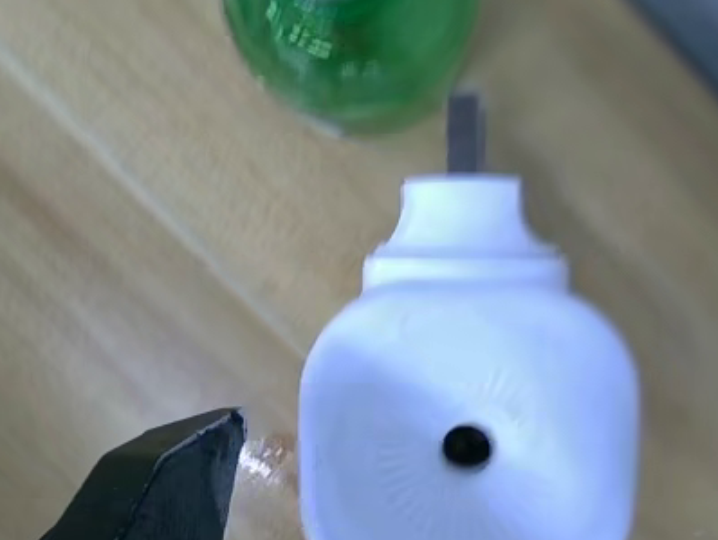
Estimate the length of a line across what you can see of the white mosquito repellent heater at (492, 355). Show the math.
True size ≈ 4.7 cm
Endpoints: (309, 355), (628, 355)
Size in pixels = 628 - 309 = 319 px
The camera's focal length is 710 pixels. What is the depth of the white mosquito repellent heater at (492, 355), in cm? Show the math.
Depth = focal length · true size / size in pixels = 710 · 4.7 / 319 = 10.5 cm
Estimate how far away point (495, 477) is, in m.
0.103
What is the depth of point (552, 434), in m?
0.102
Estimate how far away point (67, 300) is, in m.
0.157
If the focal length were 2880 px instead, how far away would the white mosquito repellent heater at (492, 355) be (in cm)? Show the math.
Depth = focal length · true size / size in pixels = 2880 · 4.7 / 319 = 42.4 cm
